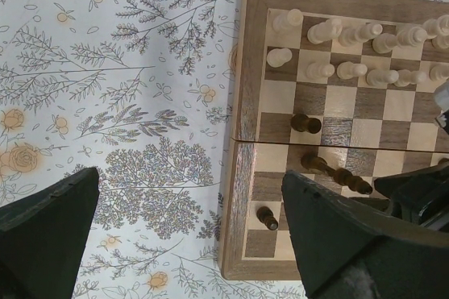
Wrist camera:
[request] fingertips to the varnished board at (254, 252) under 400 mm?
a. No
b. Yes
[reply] b.
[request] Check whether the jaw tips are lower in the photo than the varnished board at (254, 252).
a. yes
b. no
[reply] b.
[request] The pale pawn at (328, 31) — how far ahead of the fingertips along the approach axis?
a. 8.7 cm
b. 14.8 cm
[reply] b.
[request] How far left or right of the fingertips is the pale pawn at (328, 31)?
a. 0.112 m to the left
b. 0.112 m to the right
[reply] b.
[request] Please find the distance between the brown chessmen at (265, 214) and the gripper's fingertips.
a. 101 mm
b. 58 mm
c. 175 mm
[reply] c.
